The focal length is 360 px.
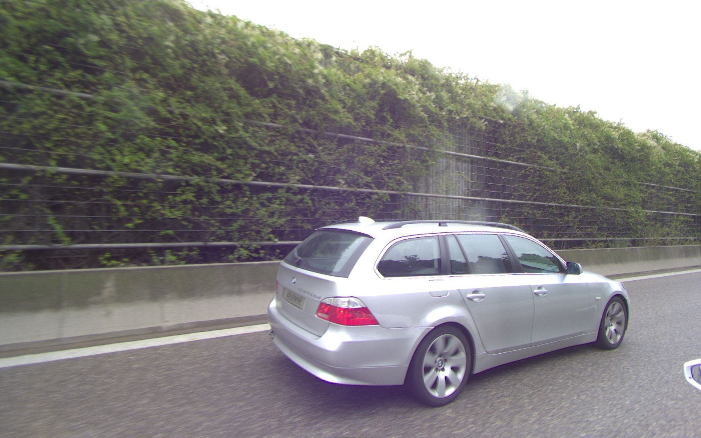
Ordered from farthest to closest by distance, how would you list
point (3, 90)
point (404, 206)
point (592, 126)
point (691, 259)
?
point (691, 259) → point (592, 126) → point (404, 206) → point (3, 90)

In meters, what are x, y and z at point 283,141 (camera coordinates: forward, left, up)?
(6.28, 1.23, 1.34)

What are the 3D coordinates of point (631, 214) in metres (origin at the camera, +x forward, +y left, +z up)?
(12.85, -9.94, 0.25)

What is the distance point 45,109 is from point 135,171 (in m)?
1.18

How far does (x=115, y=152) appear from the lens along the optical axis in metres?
5.08

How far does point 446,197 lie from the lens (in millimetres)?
8882

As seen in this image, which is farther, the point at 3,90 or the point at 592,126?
the point at 592,126

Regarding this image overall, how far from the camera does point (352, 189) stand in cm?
728

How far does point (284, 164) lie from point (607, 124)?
419 inches

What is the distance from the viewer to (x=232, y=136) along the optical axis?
5900mm

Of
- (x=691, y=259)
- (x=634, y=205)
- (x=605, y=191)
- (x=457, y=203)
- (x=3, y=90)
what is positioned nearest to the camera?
(x=3, y=90)

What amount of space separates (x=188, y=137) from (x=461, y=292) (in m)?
4.60

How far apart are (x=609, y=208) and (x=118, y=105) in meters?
14.0

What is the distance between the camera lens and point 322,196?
7.00 m

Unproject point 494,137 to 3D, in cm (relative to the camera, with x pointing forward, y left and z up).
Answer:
(955, -374, 216)

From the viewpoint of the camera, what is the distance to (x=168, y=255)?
221 centimetres

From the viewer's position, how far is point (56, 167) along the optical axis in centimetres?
474

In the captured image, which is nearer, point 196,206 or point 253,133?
point 196,206

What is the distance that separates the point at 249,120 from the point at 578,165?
997cm

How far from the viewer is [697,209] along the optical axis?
16.4 meters

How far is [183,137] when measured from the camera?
5565 mm

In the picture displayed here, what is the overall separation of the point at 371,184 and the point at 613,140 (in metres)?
9.37

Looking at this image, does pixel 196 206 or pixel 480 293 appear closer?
pixel 480 293
